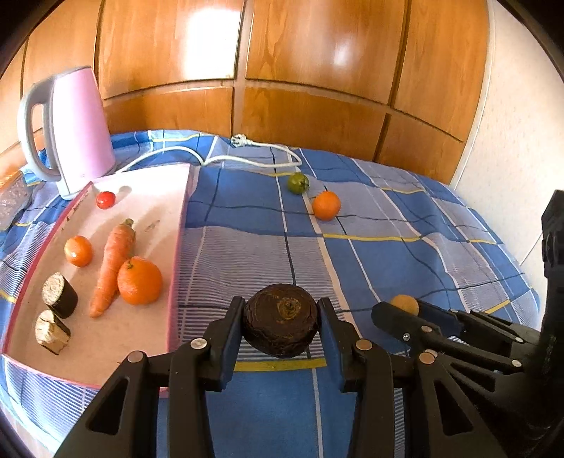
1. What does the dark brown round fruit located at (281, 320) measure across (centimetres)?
I'd estimate 3.9 cm.
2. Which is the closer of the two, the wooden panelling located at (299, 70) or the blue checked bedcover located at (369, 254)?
The blue checked bedcover, by the look of it.
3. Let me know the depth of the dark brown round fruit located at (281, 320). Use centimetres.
It's 10.3 cm away.
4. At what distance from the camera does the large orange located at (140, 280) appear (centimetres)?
It's roughly 13.7 cm from the lens.
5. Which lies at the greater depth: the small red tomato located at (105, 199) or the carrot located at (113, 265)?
The small red tomato is the farther one.
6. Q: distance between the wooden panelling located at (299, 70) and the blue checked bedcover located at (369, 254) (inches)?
Close to 16.8 in.
